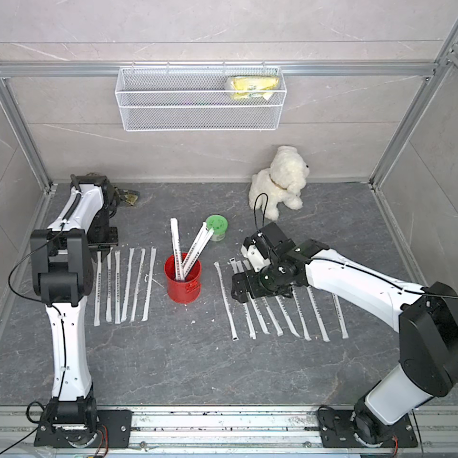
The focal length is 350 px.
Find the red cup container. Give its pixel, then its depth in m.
(183, 292), 0.885 m
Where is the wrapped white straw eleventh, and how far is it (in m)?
(126, 290), 0.962 m
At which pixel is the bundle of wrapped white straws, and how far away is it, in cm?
(182, 266), 91.1 cm
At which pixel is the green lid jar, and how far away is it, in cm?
(219, 223), 105.3 cm
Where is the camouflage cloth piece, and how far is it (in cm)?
(131, 197), 116.5 cm
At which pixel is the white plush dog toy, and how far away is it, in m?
(282, 182), 1.017 m
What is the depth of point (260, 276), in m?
0.777
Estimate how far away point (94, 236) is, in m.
0.880
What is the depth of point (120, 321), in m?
0.907
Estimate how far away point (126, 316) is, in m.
0.916
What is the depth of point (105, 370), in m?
0.834
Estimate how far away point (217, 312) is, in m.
0.926
